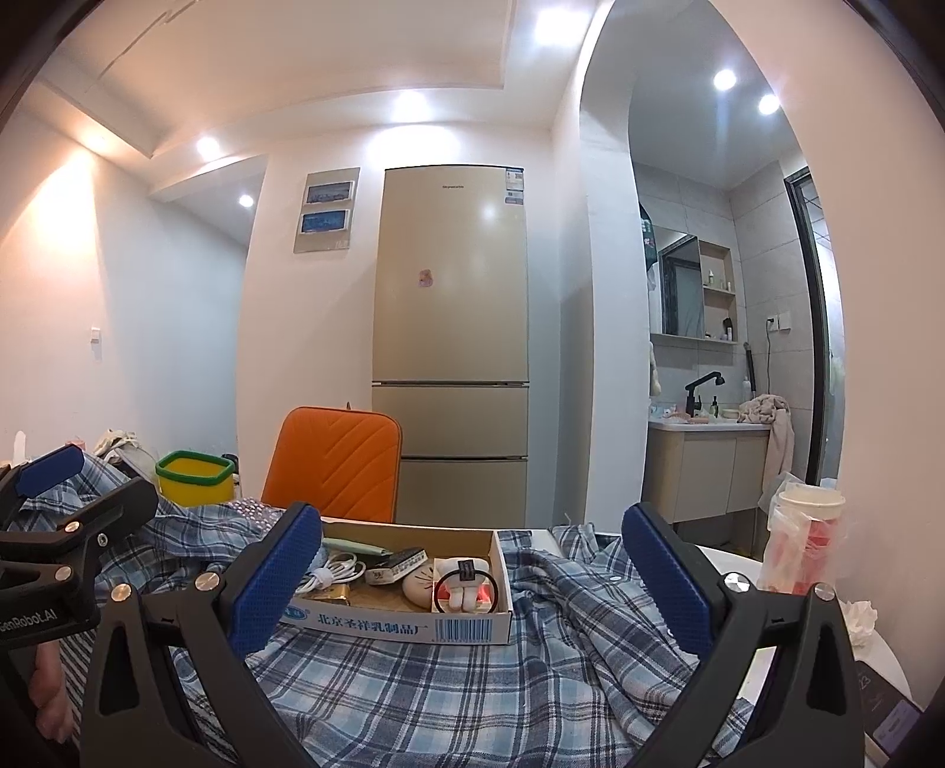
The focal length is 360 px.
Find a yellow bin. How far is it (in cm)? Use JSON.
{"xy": [192, 478], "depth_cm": 42.0}
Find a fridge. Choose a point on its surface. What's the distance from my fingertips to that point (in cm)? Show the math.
Where the fingertips would meet: at (474, 498), depth ≈ 12.9 cm
Fridge: at (450, 289), depth ≈ 117.0 cm
Forward = object depth - fingertip depth = 117.0 - 12.9 = 104.1 cm
Right of the fingertips ≈ -7.1 cm
Down from the fingertips ≈ -39.9 cm
Straight-line distance = sqrt(forward^2 + right^2 + down^2) = sqrt(104.1^2 + (-7.1)^2 + (-39.9)^2) = 111.7 cm
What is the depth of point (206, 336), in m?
2.652
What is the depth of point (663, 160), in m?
1.601
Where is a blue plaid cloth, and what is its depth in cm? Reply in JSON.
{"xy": [592, 667], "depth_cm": 22.9}
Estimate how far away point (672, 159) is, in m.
1.568
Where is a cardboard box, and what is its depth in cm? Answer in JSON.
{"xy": [378, 611], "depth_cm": 26.4}
